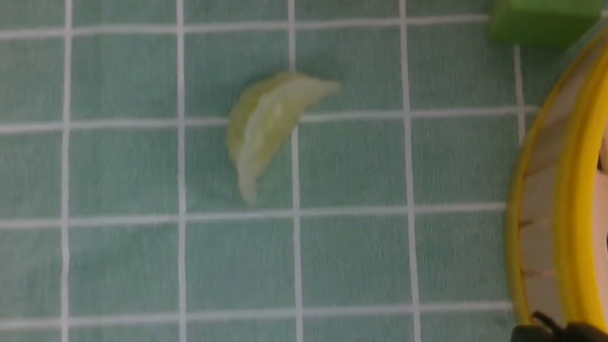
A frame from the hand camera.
Operator: distance from the dumpling at column 269, row 125 to point column 290, row 58? No need to be exact. Say it as you would aloud.
Robot: Three centimetres.
Operator: The dumpling at column 269, row 125: less than 43 centimetres from camera? True or false?
Robot: True.
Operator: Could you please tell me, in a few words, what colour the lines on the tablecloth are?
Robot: They are white.
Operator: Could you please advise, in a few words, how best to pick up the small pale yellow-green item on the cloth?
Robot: Grip it gently across its middle.
Operator: At what distance from the camera does point column 290, row 58 appear? No need to be exact. Say it as you would aloud.
Robot: Twenty-eight centimetres.
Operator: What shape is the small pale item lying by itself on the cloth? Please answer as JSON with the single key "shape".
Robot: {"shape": "crescent"}
